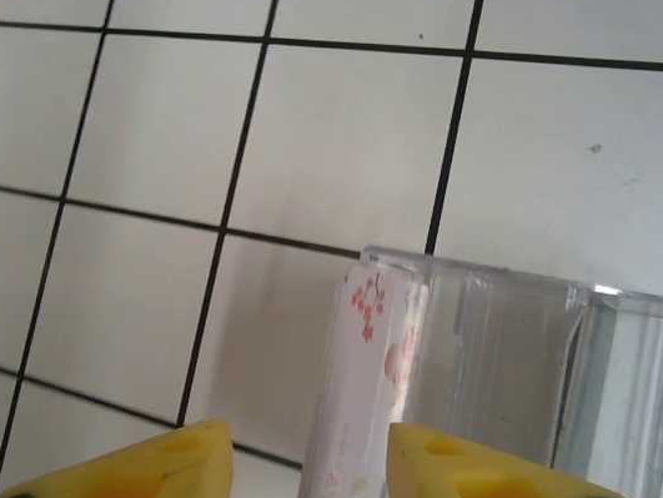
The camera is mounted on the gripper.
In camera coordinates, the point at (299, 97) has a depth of 24.6 centimetres.
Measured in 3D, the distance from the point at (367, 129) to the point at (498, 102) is 5.9 centimetres.
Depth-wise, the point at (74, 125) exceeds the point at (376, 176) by 4.1 centimetres.
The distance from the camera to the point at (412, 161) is 22.9 centimetres.
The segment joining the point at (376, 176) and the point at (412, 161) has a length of 1.8 centimetres.
